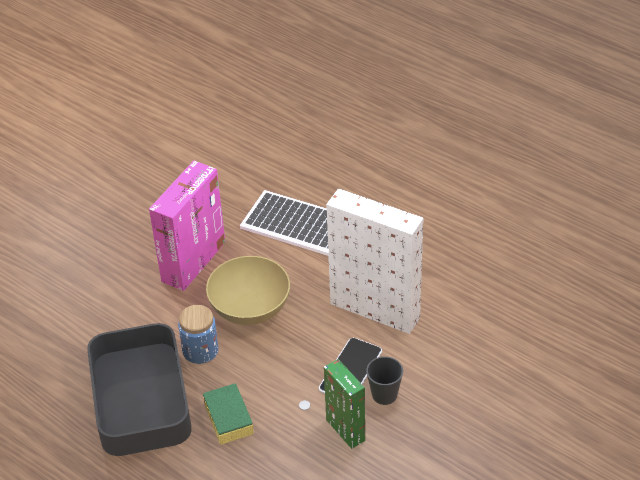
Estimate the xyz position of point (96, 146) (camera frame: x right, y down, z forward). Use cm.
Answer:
(-56.0, -23.4, 337.2)

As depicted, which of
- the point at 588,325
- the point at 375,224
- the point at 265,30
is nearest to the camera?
the point at 375,224

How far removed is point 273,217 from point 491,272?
52.5 centimetres

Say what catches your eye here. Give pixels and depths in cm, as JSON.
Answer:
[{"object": "bin", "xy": [138, 389], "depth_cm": 282.3}, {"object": "bowl", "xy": [248, 289], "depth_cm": 300.8}]

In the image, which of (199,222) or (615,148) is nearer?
(199,222)

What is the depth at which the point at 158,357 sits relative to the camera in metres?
2.88

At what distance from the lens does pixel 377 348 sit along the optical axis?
2874mm

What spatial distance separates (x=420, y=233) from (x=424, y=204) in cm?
45.8

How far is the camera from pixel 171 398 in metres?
2.80

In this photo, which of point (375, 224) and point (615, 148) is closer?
point (375, 224)

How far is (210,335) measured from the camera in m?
2.82

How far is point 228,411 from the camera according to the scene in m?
2.73

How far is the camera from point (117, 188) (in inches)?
128.42

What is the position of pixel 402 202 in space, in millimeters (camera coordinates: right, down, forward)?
(196, -89, 3197)

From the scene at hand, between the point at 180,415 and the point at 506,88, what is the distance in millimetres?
1289

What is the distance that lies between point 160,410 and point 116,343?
19.4 centimetres

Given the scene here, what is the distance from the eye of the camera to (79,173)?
330.4 cm

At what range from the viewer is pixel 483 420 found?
9.000ft
